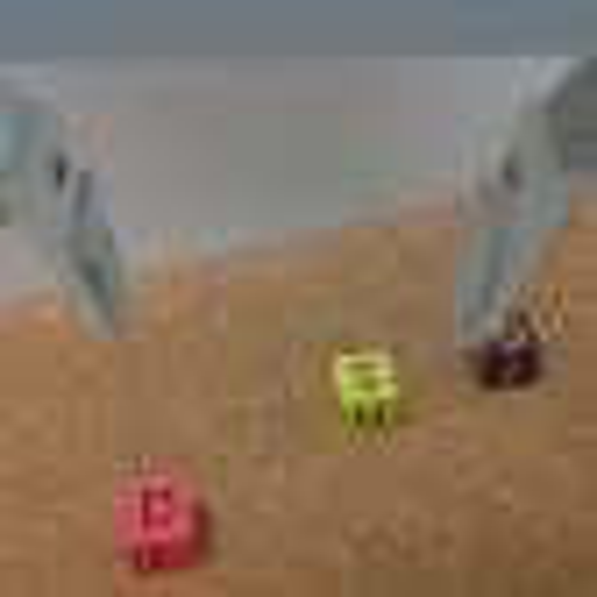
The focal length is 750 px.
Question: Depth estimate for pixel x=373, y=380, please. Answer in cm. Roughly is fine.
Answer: 45 centimeters from the camera.

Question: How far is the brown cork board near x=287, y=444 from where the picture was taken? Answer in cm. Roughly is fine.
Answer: The camera is 46 centimeters from the brown cork board near x=287, y=444.

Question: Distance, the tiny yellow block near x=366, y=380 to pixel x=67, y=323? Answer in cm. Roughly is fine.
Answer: Roughly 22 centimeters in a straight line.

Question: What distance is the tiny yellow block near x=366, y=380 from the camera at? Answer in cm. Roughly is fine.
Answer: It's about 45 centimeters away.

